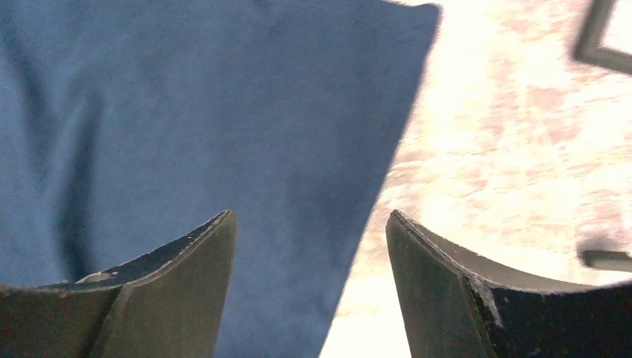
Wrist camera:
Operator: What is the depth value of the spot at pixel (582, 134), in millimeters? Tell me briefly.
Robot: Roughly 185 mm.
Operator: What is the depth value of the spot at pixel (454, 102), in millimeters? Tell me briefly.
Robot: Roughly 187 mm.
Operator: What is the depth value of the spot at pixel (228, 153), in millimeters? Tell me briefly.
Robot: Roughly 197 mm.
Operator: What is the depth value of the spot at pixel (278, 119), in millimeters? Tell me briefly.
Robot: Roughly 193 mm.
